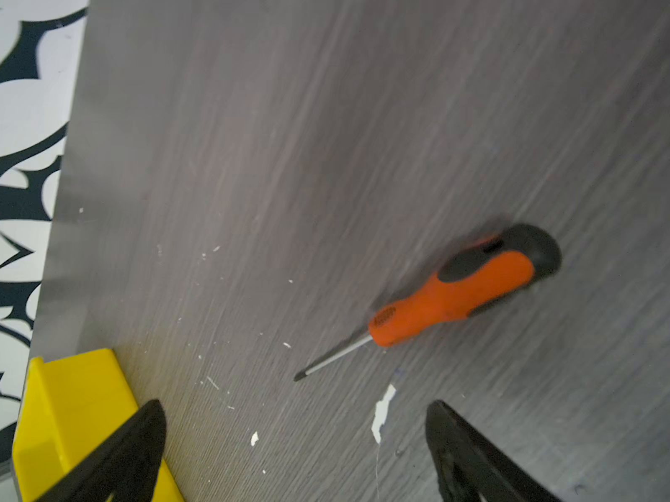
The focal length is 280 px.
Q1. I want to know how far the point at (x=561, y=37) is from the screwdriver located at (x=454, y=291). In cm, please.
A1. I get 10.3 cm.

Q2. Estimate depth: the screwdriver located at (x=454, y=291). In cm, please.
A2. I'd estimate 13.0 cm.

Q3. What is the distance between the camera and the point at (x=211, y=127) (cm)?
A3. It's about 22.6 cm away.

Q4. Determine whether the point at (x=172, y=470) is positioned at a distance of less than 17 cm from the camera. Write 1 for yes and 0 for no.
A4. 0

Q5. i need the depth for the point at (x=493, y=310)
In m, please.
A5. Roughly 0.138 m.

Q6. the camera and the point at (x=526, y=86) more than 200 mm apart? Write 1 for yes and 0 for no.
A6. 0

